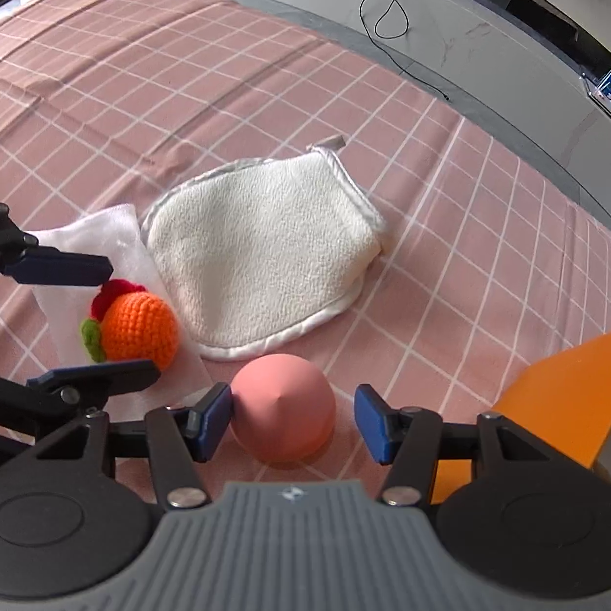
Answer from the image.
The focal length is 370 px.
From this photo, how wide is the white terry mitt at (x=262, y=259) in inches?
5.0
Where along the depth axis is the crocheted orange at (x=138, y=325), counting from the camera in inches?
6.2
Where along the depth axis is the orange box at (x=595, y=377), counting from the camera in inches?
5.2
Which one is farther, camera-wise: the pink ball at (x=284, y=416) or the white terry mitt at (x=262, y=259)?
white terry mitt
